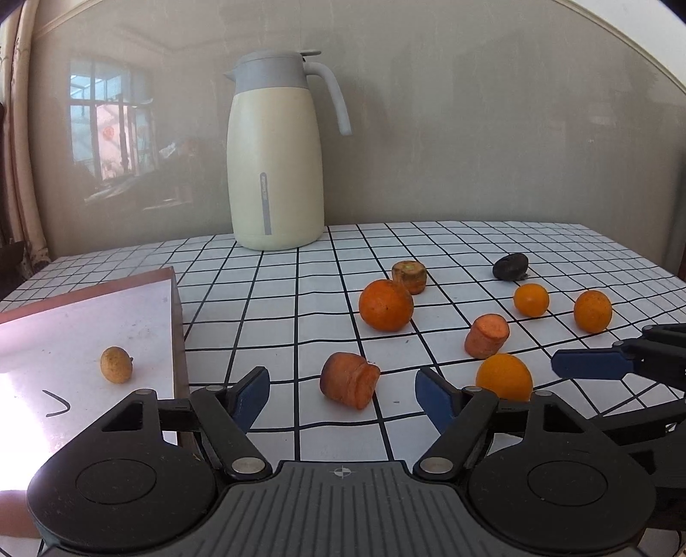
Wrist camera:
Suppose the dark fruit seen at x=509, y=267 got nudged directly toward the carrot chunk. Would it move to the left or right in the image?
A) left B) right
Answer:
A
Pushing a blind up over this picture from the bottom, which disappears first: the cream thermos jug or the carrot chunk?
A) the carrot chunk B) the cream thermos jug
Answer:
A
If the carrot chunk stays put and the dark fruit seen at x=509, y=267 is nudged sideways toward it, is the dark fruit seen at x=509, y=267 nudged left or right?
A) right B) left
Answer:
B
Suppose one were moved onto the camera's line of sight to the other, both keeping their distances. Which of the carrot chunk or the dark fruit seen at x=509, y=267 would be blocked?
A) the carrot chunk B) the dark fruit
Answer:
B
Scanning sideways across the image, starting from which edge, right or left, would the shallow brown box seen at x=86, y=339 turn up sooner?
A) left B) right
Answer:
A
